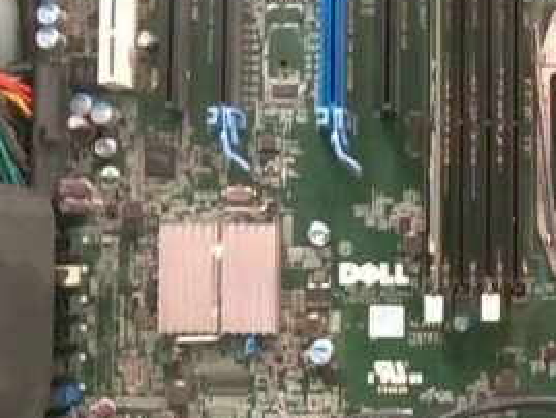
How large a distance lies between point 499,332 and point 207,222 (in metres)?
0.120

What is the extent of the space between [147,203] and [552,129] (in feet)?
0.523

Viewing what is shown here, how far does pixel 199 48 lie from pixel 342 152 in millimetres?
73

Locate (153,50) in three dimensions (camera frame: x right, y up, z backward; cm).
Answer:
(-4.7, 6.2, -32.9)

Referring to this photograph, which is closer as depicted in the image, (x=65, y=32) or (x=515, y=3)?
(x=515, y=3)

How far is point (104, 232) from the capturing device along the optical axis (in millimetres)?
331

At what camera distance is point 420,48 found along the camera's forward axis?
313 mm

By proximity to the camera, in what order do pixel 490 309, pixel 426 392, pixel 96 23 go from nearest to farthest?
pixel 490 309 → pixel 426 392 → pixel 96 23

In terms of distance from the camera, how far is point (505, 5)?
30.6cm

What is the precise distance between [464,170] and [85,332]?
15.9 cm

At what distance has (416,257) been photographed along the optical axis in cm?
31.0

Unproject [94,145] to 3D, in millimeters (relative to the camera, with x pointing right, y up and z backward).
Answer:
(-70, 25, -333)

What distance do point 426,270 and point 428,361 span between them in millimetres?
35

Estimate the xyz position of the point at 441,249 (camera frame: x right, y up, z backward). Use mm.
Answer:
(62, -15, -302)

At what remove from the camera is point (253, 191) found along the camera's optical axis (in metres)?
0.320

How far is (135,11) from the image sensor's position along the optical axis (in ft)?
1.074

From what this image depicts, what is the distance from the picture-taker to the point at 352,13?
318mm

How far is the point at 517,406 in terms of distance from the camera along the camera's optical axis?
292 millimetres

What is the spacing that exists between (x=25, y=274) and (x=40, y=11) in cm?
10.7

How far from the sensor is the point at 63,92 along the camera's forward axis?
0.327 m

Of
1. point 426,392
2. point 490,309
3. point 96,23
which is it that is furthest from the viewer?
point 96,23

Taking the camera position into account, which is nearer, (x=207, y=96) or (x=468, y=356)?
(x=468, y=356)
